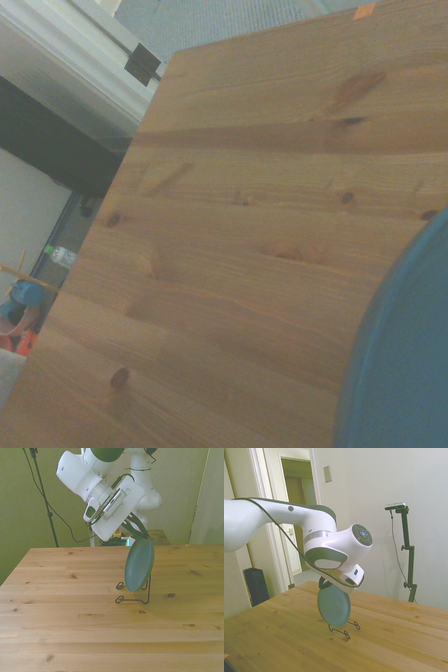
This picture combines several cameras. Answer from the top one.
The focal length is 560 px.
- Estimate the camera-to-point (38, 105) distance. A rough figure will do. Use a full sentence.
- Point (38, 105) lies at roughly 2.1 metres from the camera.
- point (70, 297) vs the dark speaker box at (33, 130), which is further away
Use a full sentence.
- Between point (70, 297) and the dark speaker box at (33, 130), the more distant from the lens is the dark speaker box at (33, 130).
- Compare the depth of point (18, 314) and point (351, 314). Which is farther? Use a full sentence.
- Seen from the camera, of point (18, 314) and point (351, 314) the further one is point (18, 314).
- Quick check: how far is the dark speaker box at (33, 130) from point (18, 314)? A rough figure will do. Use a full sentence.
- The 3D distance between the dark speaker box at (33, 130) and point (18, 314) comes to 0.8 metres.
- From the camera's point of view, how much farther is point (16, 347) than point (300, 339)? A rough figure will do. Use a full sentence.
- Taking point (300, 339) as the reference, point (16, 347) is farther away by 1.9 metres.
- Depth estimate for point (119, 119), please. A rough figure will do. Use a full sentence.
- The camera is separated from point (119, 119) by 2.2 metres.
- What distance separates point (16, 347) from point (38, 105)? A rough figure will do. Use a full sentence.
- Point (38, 105) lies at a distance from point (16, 347) of about 1.0 metres.
